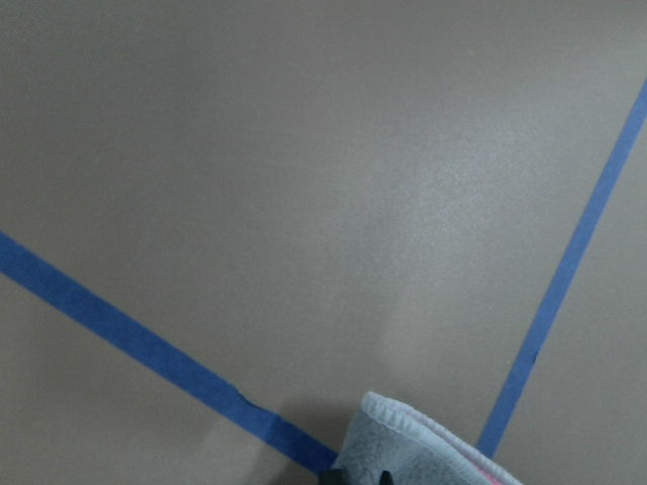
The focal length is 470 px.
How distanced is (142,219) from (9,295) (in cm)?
4.6

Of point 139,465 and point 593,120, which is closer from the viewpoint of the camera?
point 139,465

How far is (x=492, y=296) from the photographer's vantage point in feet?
0.679

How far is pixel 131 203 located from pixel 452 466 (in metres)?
0.145

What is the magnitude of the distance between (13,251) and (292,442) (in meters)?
0.115

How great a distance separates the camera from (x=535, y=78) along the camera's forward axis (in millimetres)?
227

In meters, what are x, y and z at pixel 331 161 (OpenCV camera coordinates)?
(0.003, -0.034, 0.188)

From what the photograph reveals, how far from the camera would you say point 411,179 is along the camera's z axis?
19.9 cm

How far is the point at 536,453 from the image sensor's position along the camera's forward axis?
0.205 m

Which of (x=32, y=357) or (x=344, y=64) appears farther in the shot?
(x=344, y=64)

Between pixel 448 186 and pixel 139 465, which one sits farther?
pixel 448 186

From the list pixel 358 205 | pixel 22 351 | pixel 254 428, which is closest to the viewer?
pixel 22 351

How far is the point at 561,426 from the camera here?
0.692 feet

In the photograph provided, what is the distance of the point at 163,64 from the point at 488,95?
0.143m

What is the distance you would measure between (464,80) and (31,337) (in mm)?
199

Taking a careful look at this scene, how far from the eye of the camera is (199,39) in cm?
17.6

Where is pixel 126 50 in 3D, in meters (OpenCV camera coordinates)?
(-0.070, -0.070, 0.168)

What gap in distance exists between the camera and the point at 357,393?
0.596ft

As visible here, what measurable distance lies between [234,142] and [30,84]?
0.069 metres

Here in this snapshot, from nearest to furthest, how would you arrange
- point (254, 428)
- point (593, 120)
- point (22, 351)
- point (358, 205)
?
point (22, 351) < point (254, 428) < point (358, 205) < point (593, 120)

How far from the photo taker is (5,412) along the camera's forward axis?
144 mm

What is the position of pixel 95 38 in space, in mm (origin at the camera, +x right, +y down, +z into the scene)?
(-80, -72, 165)

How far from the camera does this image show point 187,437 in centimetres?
16.0
